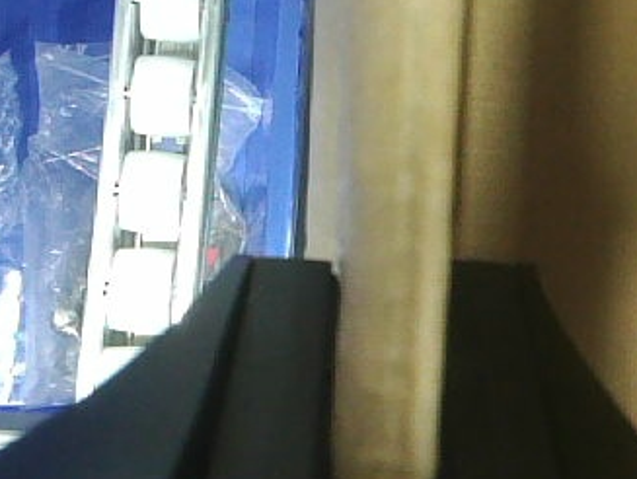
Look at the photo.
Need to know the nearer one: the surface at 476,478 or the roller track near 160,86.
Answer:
the surface at 476,478
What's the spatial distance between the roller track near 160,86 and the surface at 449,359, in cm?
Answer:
29.0 cm
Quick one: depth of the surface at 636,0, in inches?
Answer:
12.0 in
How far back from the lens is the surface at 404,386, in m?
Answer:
0.089 m
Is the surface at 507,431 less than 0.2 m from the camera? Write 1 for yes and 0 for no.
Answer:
1
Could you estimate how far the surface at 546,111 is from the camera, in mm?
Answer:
307 mm
